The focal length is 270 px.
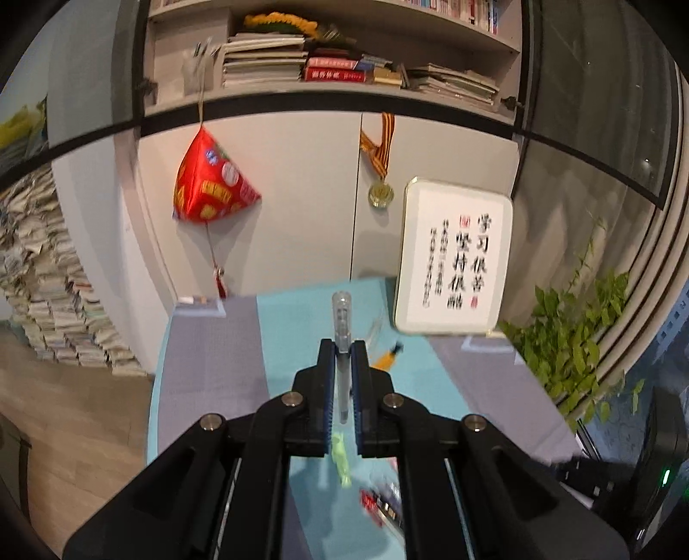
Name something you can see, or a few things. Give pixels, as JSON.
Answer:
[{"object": "clear-capped pen", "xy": [341, 318]}]

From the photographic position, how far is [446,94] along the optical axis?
0.596m

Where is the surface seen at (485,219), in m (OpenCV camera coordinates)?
(0.221, -0.098, 0.371)

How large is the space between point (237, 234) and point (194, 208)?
0.223m

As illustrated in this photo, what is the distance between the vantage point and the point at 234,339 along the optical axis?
1.257 ft

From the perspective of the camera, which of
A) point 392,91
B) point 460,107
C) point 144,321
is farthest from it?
point 144,321

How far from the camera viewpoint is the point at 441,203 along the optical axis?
1.209 feet

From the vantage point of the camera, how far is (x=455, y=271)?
39.1cm

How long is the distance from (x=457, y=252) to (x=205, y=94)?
587 millimetres

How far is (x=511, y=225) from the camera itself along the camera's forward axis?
1.219 feet

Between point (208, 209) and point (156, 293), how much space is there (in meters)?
0.334

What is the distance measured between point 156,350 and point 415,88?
44.36 inches

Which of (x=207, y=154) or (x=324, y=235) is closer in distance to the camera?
(x=207, y=154)

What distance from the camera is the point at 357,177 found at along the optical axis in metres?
0.593

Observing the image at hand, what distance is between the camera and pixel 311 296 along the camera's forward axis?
18.83 inches

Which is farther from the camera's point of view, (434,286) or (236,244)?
(236,244)

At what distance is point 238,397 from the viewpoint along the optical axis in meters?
0.306

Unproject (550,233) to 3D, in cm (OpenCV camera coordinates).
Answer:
(64.6, -15.2, 64.5)
